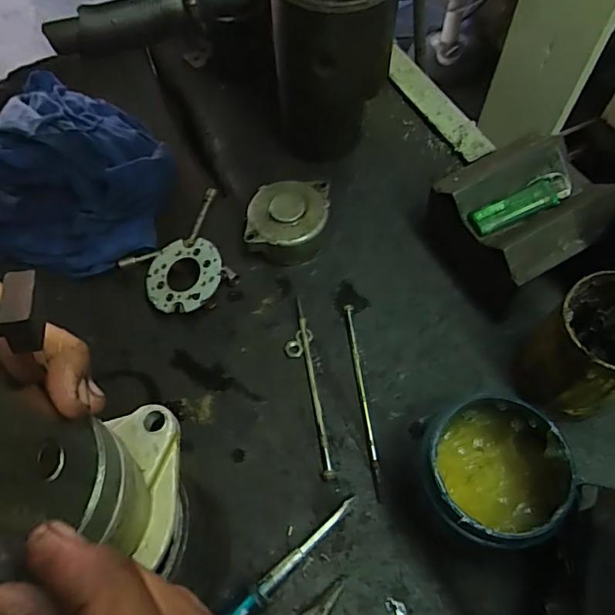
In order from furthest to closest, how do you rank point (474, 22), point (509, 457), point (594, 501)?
point (474, 22) → point (509, 457) → point (594, 501)

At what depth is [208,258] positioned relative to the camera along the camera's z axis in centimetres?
46.8

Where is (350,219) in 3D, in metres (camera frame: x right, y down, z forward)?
(0.044, -0.089, 0.512)

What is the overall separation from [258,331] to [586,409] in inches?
11.05

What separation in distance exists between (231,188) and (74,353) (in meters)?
0.401

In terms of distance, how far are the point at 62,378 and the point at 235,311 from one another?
293 millimetres

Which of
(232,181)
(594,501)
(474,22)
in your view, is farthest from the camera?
(474,22)

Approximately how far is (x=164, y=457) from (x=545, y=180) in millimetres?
362

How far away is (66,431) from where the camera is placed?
0.193 m

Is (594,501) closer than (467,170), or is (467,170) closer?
(594,501)

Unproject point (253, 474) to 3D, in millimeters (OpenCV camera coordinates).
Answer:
(-43, 135, 407)

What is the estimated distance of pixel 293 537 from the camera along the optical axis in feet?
1.248

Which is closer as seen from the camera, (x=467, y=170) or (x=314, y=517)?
(x=314, y=517)

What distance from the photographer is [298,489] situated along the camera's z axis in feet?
1.309

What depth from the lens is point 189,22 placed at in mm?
315

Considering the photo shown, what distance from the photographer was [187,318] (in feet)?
1.582

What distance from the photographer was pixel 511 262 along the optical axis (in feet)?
1.292

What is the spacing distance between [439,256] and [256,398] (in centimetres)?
22.6

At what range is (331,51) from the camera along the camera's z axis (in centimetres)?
33.7

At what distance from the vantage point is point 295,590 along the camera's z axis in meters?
0.365

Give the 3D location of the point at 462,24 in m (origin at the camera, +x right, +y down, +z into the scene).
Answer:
(0.628, -1.149, 2.041)

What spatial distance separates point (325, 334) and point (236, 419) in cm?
11.0
